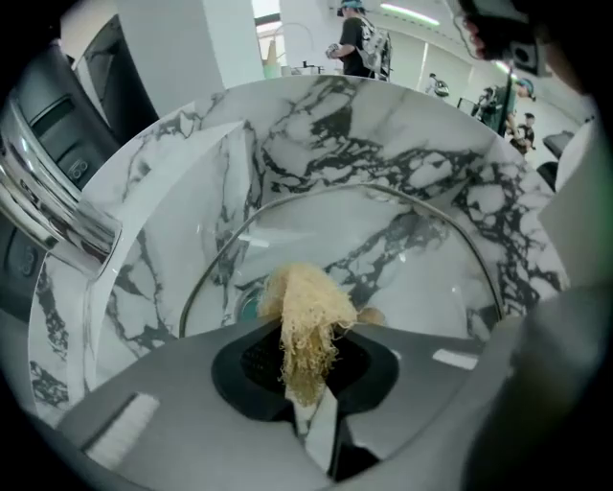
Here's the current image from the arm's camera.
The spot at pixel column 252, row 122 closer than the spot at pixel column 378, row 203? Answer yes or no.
yes
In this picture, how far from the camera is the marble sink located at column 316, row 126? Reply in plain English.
Roughly 14.5 centimetres.
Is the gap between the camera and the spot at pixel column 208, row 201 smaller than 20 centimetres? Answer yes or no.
yes
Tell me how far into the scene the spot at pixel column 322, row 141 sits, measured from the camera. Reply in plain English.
Roughly 16.1 centimetres from the viewpoint.
